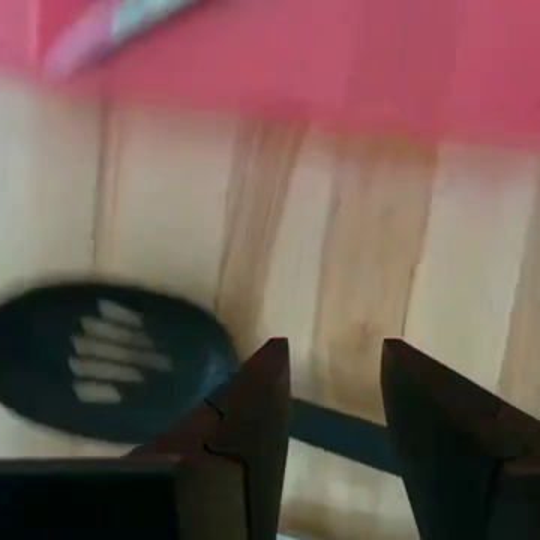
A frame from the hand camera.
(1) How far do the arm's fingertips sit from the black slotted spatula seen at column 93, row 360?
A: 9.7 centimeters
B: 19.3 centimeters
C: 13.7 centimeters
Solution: C
